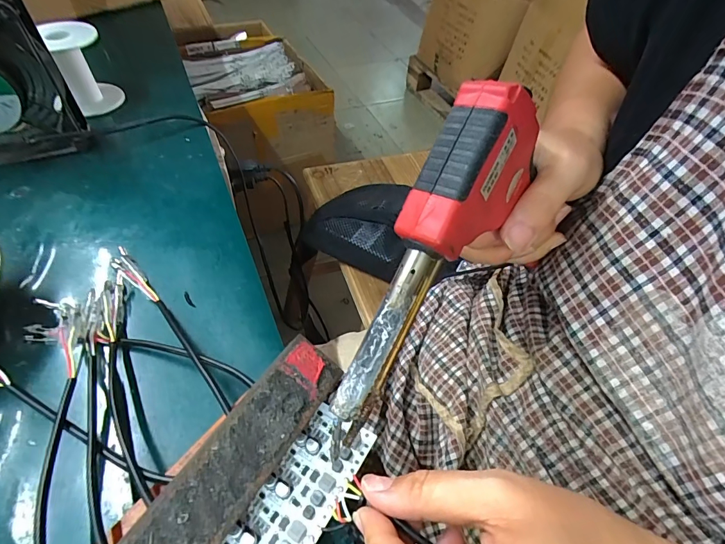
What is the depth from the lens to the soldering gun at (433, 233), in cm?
18.9
